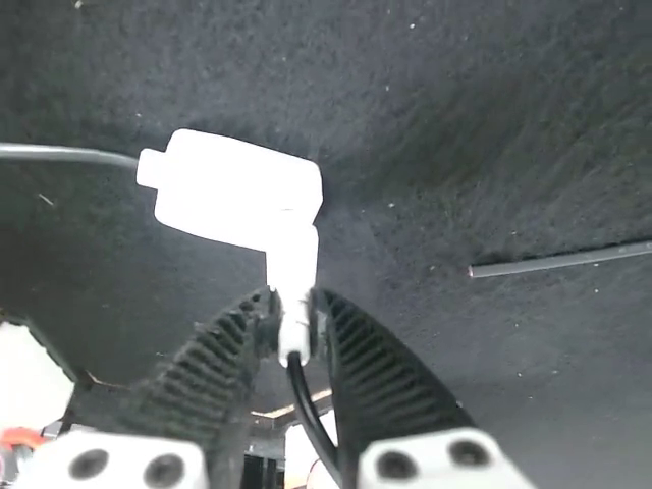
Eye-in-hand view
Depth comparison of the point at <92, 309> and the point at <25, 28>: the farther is the point at <92, 309>.
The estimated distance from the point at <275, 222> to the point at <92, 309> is 0.109 meters.
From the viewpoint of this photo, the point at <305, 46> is 0.129 meters away.
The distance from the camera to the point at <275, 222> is 0.144 meters.
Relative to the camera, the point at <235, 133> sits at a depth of 0.146 meters.
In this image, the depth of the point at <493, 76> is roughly 0.134 meters.
